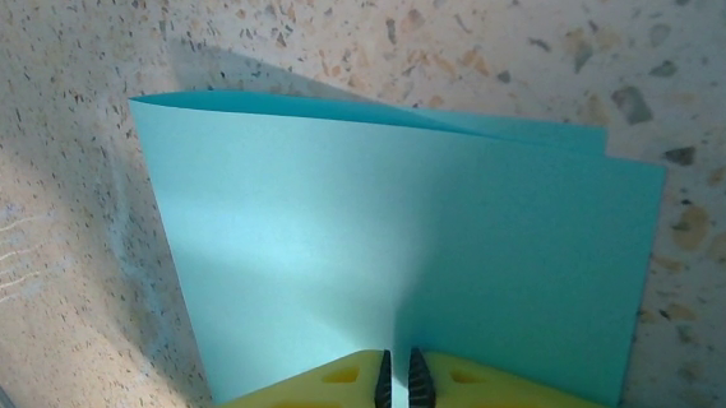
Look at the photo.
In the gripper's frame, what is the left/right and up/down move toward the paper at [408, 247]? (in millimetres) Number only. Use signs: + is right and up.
(1, 27)
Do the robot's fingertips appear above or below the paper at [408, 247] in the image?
below
